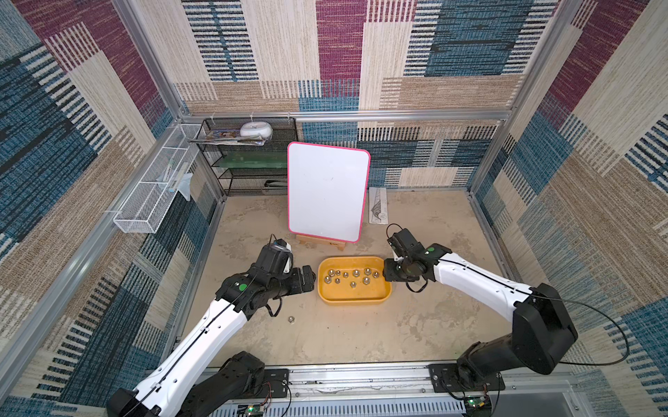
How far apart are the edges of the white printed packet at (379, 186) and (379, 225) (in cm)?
20.9
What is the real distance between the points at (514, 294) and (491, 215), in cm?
76.5
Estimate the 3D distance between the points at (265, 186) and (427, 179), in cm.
73.2
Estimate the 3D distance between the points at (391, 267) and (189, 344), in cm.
53.5
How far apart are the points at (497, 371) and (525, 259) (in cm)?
51.7
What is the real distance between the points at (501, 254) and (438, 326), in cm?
44.3
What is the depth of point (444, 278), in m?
0.588
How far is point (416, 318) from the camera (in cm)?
86.7
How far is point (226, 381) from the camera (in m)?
0.572
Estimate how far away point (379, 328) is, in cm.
85.0
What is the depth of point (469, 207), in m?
1.170
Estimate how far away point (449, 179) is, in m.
1.233
